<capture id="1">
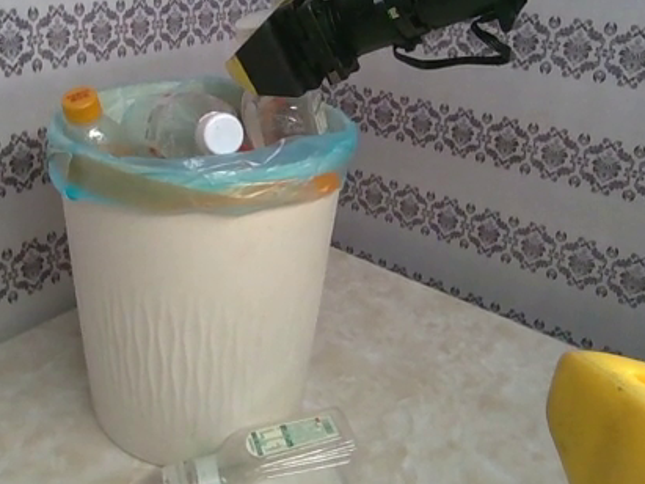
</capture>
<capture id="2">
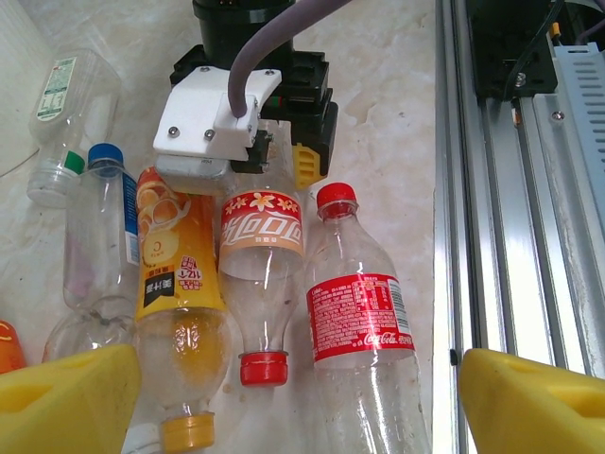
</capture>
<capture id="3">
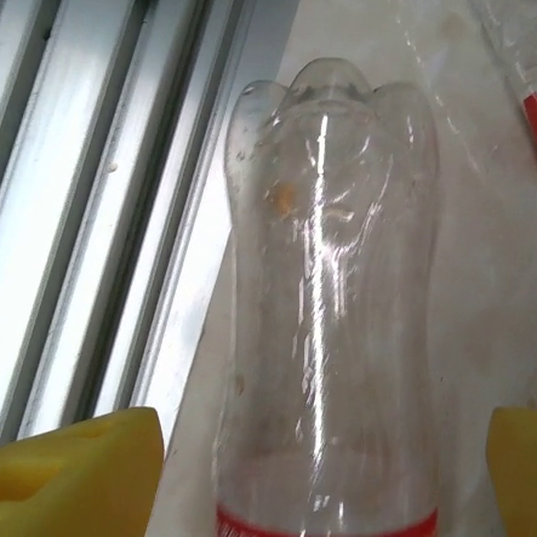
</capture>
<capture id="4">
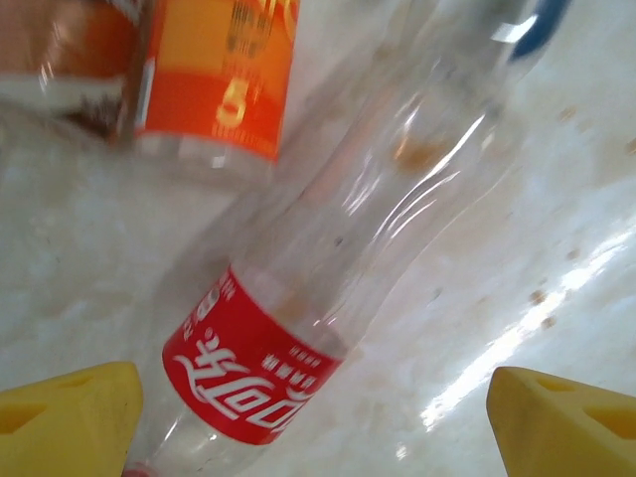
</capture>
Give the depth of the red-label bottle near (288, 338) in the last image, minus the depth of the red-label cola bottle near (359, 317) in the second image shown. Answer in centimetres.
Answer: -8 centimeters
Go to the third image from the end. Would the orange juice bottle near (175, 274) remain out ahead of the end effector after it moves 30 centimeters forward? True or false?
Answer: False
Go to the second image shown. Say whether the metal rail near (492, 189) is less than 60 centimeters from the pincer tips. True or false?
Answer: True
